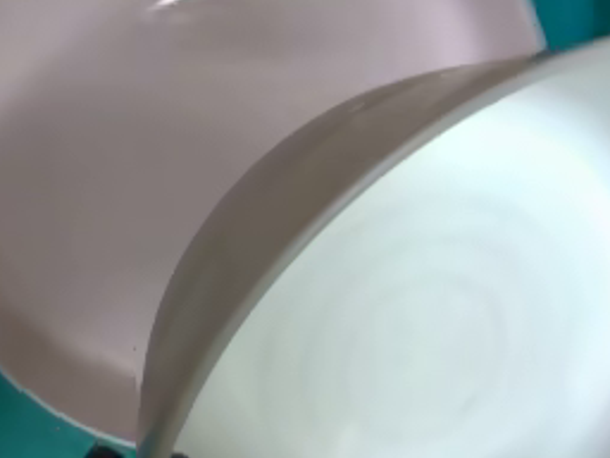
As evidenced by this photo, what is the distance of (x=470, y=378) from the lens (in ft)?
0.477

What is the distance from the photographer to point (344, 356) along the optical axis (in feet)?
0.448

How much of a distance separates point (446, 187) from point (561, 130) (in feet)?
0.062

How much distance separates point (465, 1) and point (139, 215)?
0.116m

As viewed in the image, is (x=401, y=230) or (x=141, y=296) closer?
(x=401, y=230)

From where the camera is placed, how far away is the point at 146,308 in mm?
241

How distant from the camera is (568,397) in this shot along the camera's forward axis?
15.2 centimetres

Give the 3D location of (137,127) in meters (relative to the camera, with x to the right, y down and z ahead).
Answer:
(-0.050, -0.030, 0.225)

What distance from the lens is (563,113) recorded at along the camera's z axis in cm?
12.7

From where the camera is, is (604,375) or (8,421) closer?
(604,375)

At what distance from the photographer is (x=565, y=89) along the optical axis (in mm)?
123

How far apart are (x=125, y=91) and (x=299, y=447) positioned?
124 mm

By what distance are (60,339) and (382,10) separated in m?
0.139

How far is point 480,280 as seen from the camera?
139mm

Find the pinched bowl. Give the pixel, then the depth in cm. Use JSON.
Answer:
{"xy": [518, 327], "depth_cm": 14.5}

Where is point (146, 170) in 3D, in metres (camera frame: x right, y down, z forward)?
(-0.048, -0.018, 0.230)

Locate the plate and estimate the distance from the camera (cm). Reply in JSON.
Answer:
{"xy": [160, 89], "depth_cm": 22.4}

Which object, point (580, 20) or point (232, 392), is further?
point (580, 20)

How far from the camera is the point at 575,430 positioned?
153 mm
